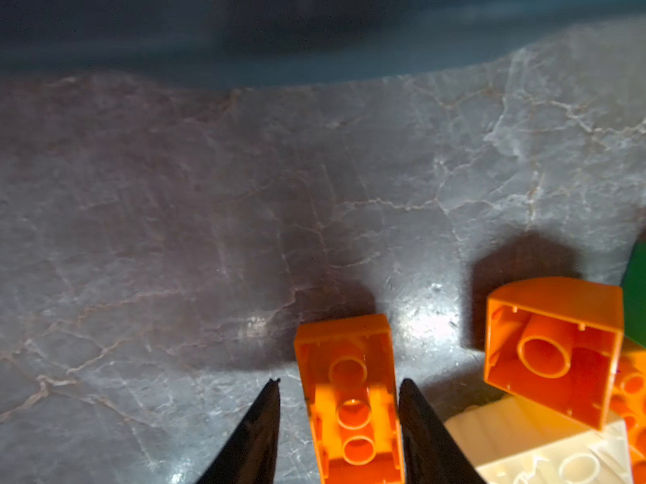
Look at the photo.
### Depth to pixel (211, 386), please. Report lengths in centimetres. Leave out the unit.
11.2

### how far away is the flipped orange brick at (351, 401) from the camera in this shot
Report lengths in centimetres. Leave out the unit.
8.8

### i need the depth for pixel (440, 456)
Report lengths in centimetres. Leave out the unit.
6.1

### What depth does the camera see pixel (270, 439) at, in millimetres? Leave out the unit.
83

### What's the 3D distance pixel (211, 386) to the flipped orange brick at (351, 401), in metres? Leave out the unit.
0.059

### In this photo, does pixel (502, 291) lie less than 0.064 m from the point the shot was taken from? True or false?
False.

